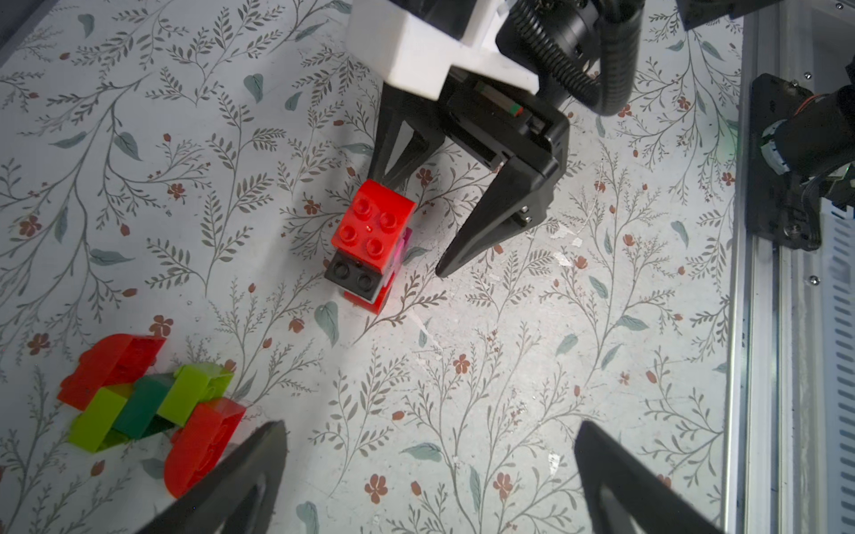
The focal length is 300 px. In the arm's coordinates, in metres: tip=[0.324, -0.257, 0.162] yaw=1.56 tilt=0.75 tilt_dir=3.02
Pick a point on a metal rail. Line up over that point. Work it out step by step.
Metal rail: pixel (763, 324)
Going straight down, the gripper lands at: (408, 389)
Offset right in the image ≈ 0.338 m
Offset up in the image ≈ 0.050 m
Image right, in the arm's axes = (cos(yaw), sin(yaw)) = (cos(1.56), sin(1.56)) = (0.011, 1.000)
Image up, in the arm's axes = (-sin(yaw), cos(yaw)) = (-1.000, 0.011)
Move = offset right × image right + offset up × image up = 0.338 × (0.011, 1.000) + 0.050 × (-1.000, 0.011) = (-0.046, 0.339) m
Target = tip + move = (0.324, -0.257) + (-0.046, 0.339) = (0.278, 0.082) m
Length of the move = √((-0.046)² + 0.339²) = 0.342 m
Lined up to begin with (within 0.02 m)? 0.342 ≥ 0.02, so no
